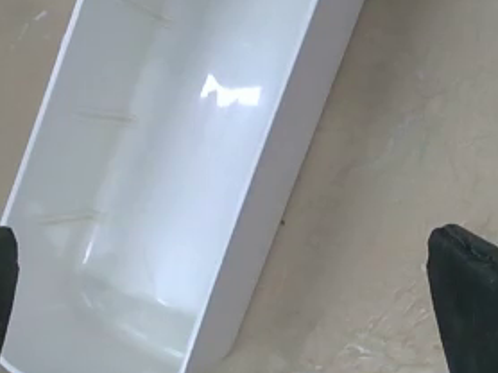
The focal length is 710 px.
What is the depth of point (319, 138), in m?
0.344
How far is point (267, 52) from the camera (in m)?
0.352
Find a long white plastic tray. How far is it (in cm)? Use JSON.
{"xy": [221, 2], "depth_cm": 36.1}
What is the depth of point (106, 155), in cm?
37.3
